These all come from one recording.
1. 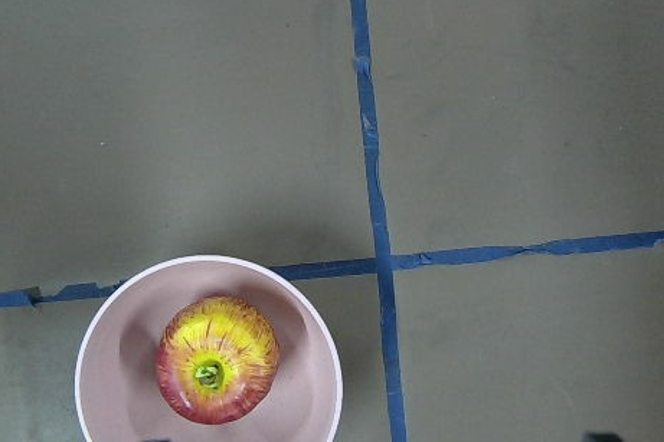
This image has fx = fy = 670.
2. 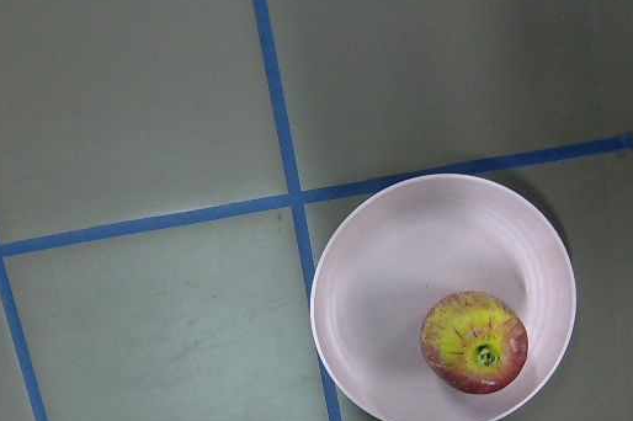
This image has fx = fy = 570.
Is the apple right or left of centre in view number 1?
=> left
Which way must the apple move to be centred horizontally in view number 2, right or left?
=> left
